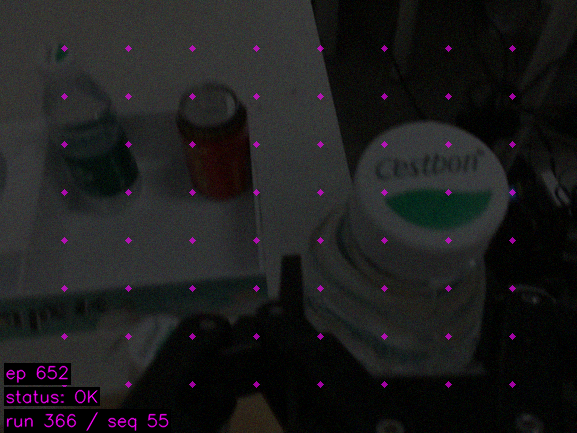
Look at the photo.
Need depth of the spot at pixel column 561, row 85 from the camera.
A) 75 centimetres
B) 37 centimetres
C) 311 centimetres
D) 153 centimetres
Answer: D
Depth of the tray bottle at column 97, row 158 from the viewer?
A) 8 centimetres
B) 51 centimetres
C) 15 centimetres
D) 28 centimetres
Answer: B
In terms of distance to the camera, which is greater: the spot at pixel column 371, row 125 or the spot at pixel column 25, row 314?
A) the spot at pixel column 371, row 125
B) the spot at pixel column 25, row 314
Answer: A
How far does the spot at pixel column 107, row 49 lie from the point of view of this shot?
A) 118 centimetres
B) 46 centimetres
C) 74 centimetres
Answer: C
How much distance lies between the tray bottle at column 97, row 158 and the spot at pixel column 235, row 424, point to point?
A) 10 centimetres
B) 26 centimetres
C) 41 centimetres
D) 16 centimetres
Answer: B
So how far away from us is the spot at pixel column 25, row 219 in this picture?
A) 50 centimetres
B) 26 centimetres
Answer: A
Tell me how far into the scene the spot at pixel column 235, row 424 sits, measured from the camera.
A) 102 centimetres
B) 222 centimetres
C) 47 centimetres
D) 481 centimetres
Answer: C
